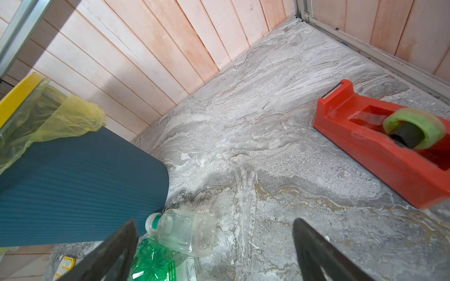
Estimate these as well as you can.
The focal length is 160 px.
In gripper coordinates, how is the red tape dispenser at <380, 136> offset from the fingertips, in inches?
right 7.1 inches, up 0.5 inches and forward 3.5 inches

